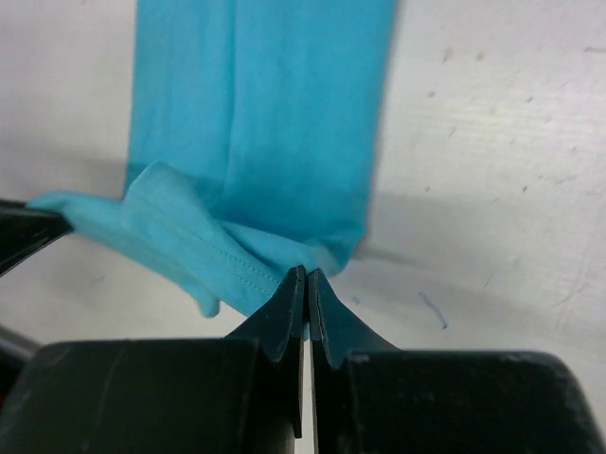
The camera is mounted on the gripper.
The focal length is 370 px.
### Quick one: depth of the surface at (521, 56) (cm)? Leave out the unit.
17

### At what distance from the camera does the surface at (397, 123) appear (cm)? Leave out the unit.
20

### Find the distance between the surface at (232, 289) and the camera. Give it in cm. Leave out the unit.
18

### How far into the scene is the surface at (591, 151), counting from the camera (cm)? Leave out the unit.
17

